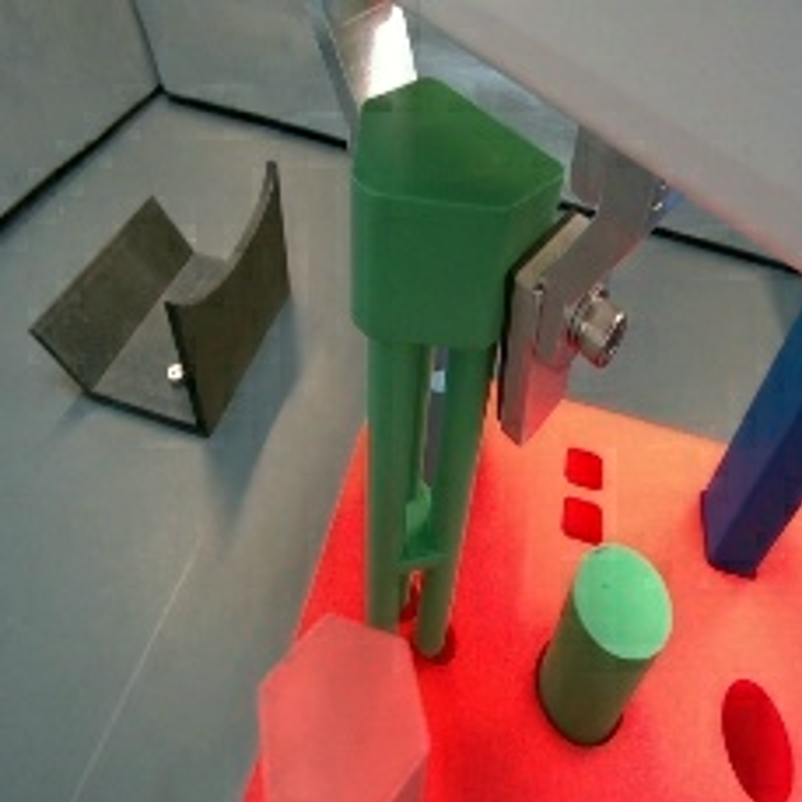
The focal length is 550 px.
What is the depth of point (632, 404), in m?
0.37
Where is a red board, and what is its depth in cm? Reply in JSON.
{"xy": [502, 786], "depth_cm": 19.3}
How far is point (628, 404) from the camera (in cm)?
37.0
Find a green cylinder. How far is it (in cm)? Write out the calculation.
Pixel: (618, 614)
Opposite edges: (558, 628), (650, 664)
Size in pixels = sqrt((650 - 558)^2 + (664 - 628)^2) = 99 px
Physical size: about 3.0 cm
Depth = focal length * physical size / size in pixels = 550 * 3.0 / 99 = 16.7 cm
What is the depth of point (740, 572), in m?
0.24
